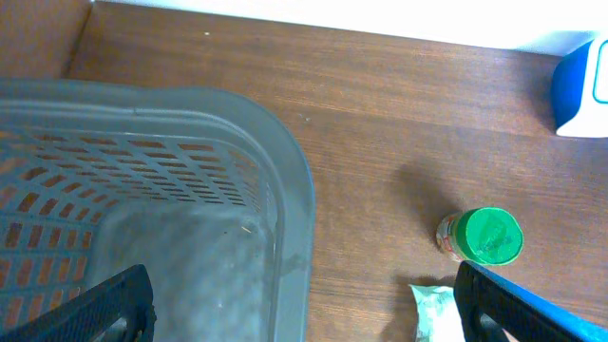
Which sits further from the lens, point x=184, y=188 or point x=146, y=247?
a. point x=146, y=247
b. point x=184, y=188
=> a
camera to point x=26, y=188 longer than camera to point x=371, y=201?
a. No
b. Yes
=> a
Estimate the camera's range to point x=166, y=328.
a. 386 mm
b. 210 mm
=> a
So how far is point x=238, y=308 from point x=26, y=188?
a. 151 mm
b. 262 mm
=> b
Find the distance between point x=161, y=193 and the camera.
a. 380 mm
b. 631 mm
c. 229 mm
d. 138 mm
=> a
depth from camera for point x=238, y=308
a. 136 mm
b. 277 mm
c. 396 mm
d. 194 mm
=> c
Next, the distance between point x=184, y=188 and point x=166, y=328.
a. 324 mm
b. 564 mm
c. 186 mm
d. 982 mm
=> c
